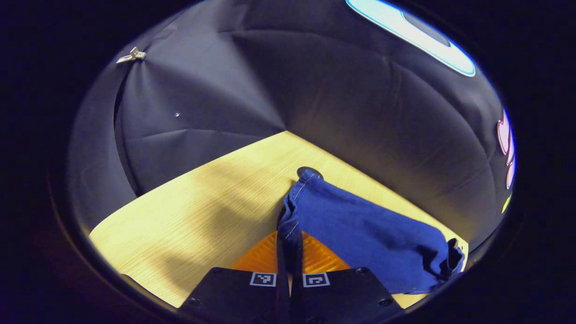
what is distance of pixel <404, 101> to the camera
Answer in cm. 17.8
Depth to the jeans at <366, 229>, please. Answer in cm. 17.6
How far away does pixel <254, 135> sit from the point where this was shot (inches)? 15.6
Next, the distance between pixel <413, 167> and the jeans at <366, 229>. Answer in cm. 20.3
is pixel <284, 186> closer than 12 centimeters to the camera nope
